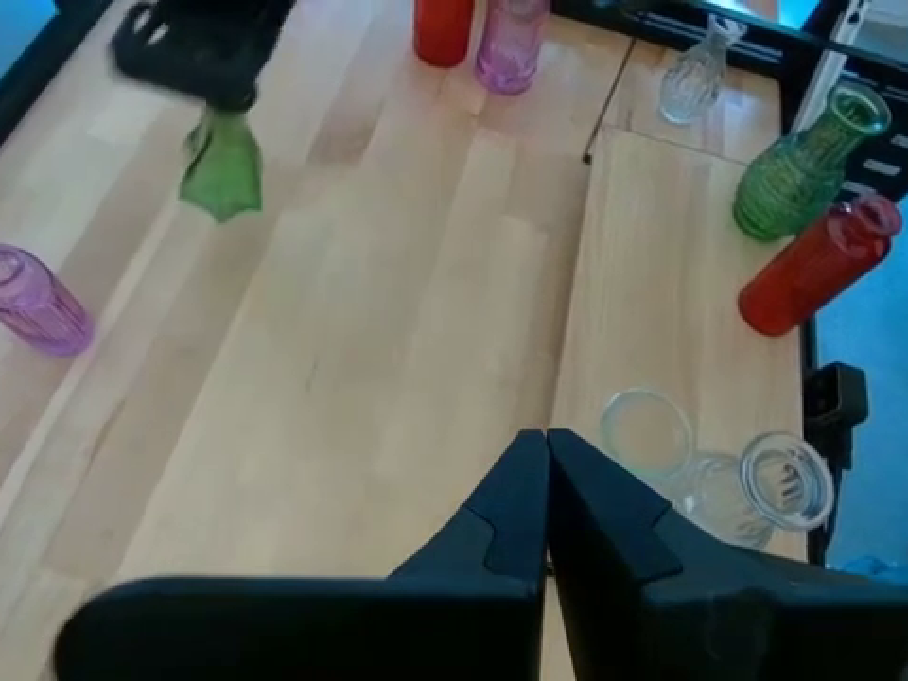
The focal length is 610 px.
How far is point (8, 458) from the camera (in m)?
0.415
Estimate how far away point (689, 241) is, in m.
0.536
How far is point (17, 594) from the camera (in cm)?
38.3
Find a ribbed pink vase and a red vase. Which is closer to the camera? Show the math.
Ribbed pink vase: at (10, 282), depth ≈ 38.9 cm
Red vase: at (451, 44), depth ≈ 62.5 cm
Depths: 38.9 < 62.5
Closer: ribbed pink vase
